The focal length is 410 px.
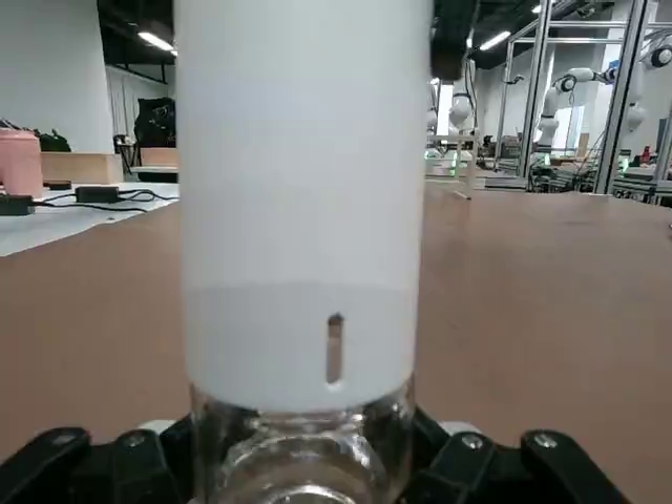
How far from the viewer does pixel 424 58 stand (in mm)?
88

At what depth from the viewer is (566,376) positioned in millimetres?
245

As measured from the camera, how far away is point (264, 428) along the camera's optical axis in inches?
3.61

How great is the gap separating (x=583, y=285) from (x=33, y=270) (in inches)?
22.19

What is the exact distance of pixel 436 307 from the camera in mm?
348

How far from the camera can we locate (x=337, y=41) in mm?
75

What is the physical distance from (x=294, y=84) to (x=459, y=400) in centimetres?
19.6

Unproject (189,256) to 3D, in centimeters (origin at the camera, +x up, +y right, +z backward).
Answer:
(0.0, -3.3, -9.2)

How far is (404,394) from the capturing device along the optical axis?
0.337 feet

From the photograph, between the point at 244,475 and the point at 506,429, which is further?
the point at 506,429

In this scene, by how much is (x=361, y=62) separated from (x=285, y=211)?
1.25 inches

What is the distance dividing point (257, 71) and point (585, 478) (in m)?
0.10

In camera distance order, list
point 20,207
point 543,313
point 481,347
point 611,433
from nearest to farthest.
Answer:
point 611,433
point 481,347
point 543,313
point 20,207

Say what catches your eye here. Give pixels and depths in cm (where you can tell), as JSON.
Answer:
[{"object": "clear bottle", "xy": [303, 462]}, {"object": "tall lid", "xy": [303, 188], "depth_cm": 7.8}]

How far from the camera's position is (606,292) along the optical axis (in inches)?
15.57

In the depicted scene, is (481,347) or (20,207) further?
(20,207)

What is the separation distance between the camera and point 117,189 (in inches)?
36.81

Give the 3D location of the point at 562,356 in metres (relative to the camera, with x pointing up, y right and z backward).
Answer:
(-0.066, 0.149, -0.269)
